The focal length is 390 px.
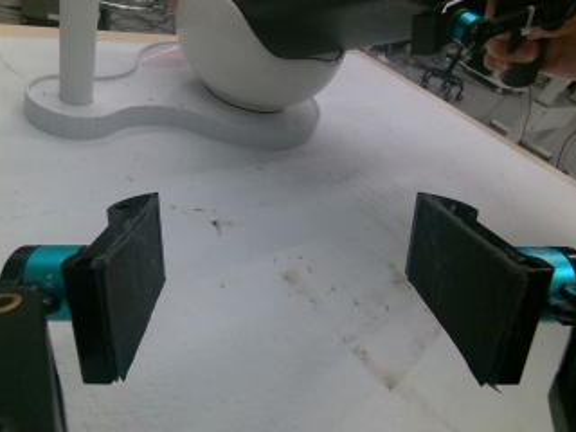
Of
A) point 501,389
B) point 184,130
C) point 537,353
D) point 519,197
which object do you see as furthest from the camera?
point 519,197

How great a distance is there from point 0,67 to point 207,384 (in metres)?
0.267

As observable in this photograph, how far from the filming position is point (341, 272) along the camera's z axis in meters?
0.231

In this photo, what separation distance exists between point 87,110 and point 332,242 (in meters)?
0.176

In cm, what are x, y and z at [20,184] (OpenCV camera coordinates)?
(-13.8, -1.6, 18.9)

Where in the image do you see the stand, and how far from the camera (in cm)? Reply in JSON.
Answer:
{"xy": [141, 103], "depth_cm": 26.5}

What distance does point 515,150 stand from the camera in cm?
56.5

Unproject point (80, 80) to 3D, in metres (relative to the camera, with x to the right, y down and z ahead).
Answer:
(-0.129, -0.084, 0.230)

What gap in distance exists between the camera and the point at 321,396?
0.167m

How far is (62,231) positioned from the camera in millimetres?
177

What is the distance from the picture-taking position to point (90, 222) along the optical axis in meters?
0.188

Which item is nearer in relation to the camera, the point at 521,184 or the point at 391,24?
the point at 391,24

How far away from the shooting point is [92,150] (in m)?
0.230

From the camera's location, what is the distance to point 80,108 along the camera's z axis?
234 millimetres

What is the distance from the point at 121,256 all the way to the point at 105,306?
0.011 meters

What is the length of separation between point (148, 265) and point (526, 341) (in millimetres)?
81

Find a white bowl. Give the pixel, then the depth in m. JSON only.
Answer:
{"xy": [258, 58], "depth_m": 0.262}

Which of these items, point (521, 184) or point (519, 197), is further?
point (521, 184)

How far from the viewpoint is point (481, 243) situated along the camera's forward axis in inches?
3.33
